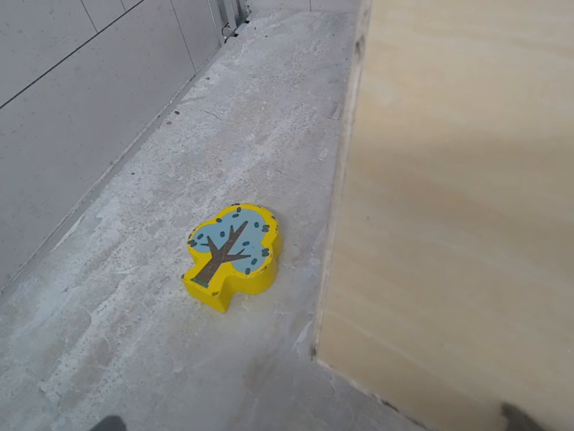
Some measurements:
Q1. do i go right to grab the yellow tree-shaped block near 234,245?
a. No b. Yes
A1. a. No

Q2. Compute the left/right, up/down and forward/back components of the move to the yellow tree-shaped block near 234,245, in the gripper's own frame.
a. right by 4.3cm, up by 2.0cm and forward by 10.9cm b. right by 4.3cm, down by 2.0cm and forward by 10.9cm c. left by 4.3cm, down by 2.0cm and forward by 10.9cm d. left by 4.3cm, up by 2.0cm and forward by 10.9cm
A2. c. left by 4.3cm, down by 2.0cm and forward by 10.9cm

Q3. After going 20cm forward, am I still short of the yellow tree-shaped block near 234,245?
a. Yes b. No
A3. b. No

